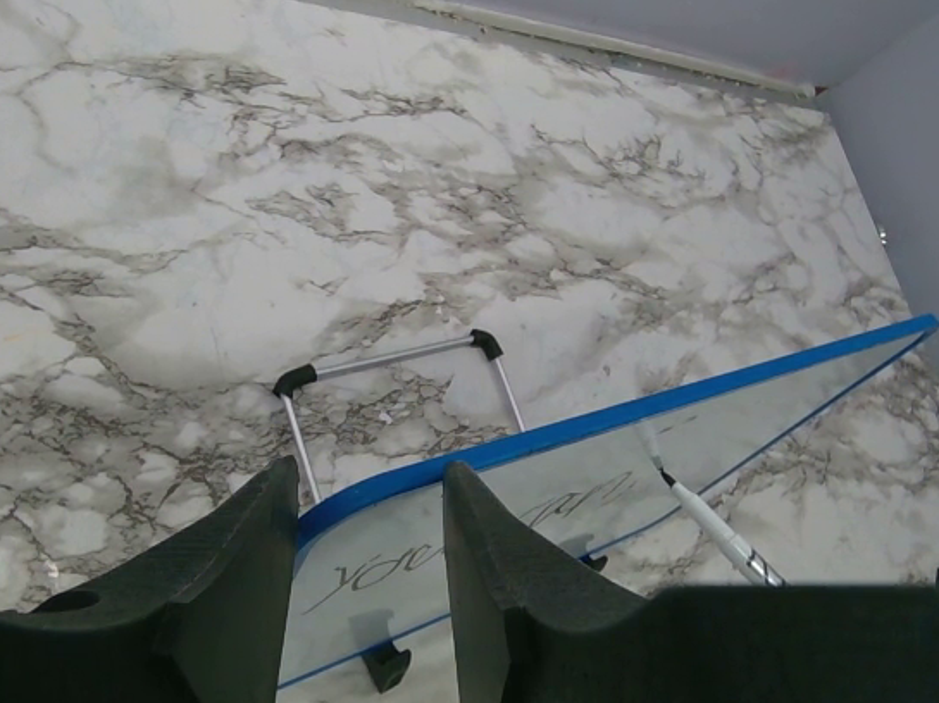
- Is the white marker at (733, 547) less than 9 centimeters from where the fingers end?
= no
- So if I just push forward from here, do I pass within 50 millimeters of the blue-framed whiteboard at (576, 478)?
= no
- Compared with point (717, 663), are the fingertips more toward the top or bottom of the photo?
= top
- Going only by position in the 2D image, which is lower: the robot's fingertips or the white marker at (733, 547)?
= the white marker at (733, 547)
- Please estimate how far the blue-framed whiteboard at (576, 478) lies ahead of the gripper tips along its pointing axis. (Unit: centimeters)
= 4
